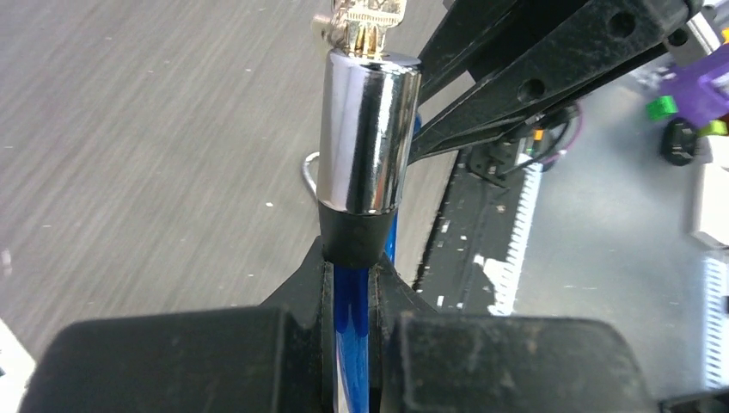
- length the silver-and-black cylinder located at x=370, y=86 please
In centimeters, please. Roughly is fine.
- roughly 6cm
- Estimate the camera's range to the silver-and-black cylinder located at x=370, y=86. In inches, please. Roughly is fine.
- roughly 3in
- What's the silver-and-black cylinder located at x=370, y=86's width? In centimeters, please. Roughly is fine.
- roughly 2cm
